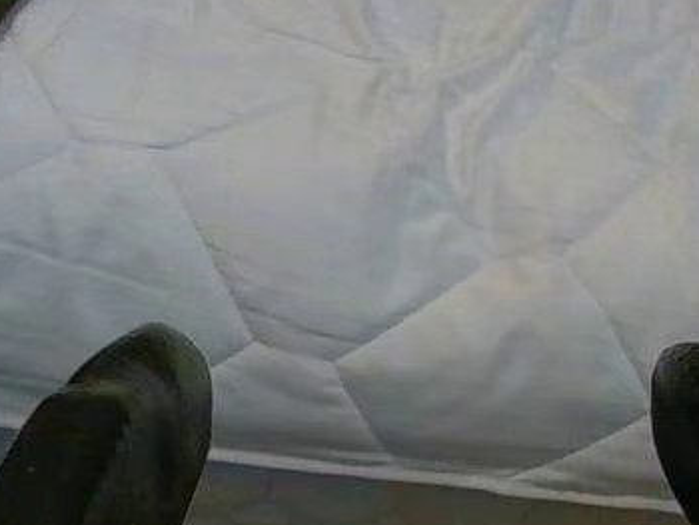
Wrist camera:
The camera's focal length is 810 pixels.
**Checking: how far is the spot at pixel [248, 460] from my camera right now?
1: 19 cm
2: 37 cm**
2

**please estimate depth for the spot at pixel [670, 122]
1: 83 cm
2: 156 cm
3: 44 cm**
3

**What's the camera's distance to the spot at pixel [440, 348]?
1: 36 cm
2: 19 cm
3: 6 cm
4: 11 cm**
1

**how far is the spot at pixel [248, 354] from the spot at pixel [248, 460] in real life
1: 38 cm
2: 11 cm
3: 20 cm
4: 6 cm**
4

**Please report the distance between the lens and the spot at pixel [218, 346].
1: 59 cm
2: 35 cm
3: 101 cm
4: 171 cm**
2

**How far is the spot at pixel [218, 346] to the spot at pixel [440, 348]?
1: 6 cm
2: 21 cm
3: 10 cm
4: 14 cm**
3

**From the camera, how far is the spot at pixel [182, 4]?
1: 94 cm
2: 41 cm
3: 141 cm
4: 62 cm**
2

